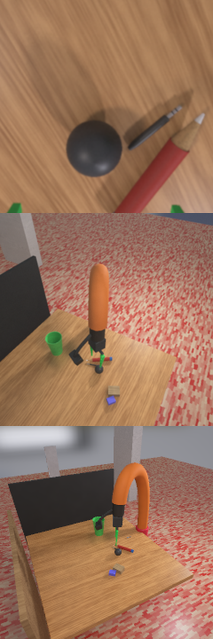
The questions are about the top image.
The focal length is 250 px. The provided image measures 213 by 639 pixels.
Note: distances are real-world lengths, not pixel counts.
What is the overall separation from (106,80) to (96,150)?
0.183 ft

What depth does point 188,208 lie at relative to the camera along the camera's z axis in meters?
0.24

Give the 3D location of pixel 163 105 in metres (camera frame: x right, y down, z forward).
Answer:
(0.046, -0.001, 0.205)

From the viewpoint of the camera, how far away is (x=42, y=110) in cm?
20.3

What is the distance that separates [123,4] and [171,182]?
157 millimetres

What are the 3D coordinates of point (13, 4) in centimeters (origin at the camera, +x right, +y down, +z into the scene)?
(-6.5, -7.2, 17.3)

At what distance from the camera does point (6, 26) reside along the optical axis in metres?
0.18

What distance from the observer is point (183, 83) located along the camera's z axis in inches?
7.86

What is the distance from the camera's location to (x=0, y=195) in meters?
0.23

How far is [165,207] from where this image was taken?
0.24 m

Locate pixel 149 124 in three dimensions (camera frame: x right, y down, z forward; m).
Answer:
(0.035, 0.015, 0.211)

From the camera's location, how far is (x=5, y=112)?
7.98 inches

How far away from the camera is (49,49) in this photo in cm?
18.6

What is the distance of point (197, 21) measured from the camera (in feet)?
0.60
